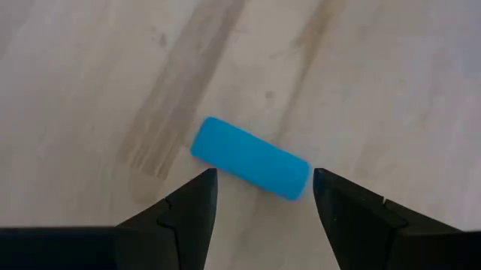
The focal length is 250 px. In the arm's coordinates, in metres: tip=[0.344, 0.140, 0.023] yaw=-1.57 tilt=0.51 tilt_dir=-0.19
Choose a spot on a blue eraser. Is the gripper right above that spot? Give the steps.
Blue eraser: at (244, 156)
Where the gripper would land: (260, 177)
Gap right in the image ≈ -0.008 m
Gap up in the image ≈ 0.010 m
Image right, in the arm's axes = (cos(yaw), sin(yaw)) = (cos(-1.57), sin(-1.57)) = (0.001, -1.000)
Image up, in the arm's axes = (-sin(yaw), cos(yaw)) = (1.000, 0.001)
Move = gap right · image right + gap up · image up = -0.008 · (0.001, -1.000) + 0.010 · (1.000, 0.001) = (0.010, 0.008) m
Target = tip + move = (0.344, 0.140) + (0.010, 0.008) = (0.354, 0.148) m
Distance to move = √(0.010² + 0.008²) = 0.013 m
Lined up (within 0.02 m)? 0.013 < 0.02, so yes
